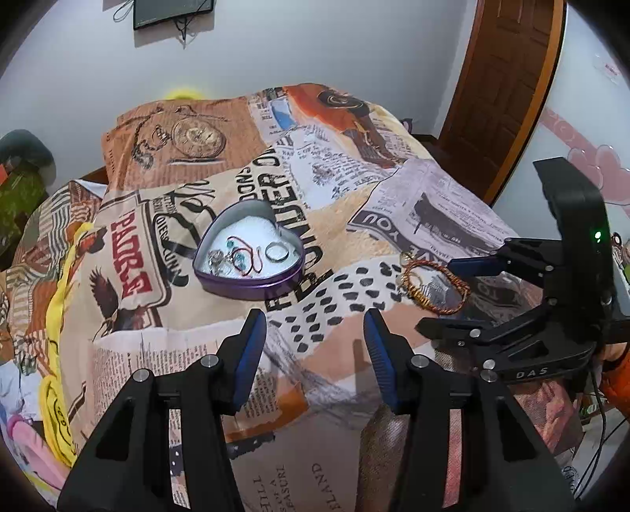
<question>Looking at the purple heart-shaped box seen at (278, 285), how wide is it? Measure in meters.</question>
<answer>0.092 meters.</answer>
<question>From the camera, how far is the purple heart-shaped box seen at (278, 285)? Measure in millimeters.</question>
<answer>207 millimeters.</answer>
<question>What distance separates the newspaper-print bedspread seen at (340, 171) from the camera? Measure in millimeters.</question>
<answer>319 millimeters.</answer>
